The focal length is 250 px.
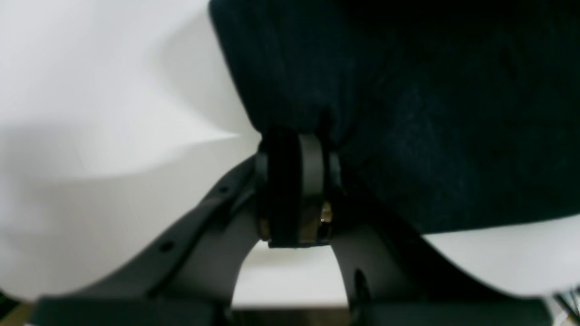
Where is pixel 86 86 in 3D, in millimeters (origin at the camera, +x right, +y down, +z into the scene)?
(-98, -37, 115)

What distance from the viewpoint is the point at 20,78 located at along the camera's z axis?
0.117m

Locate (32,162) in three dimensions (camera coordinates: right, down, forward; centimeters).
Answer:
(-14.5, -0.2, 13.4)

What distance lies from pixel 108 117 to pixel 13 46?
53 millimetres

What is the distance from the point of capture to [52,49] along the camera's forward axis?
0.110 m

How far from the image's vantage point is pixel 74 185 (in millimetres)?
136

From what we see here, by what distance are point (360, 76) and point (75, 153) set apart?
0.152 metres

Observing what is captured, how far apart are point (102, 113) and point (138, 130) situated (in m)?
0.019

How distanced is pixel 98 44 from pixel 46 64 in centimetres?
3.1

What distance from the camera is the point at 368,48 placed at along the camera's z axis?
11.9 cm

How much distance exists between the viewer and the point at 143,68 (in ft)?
0.360

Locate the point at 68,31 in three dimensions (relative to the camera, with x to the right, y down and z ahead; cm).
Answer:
(-10.0, -5.9, 10.7)

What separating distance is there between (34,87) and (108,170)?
0.051 meters

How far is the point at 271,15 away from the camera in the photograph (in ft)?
0.350

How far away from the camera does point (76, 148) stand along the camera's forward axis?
0.127 meters

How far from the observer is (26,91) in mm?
119

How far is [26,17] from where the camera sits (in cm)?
10.7

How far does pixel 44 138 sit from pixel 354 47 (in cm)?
16.6
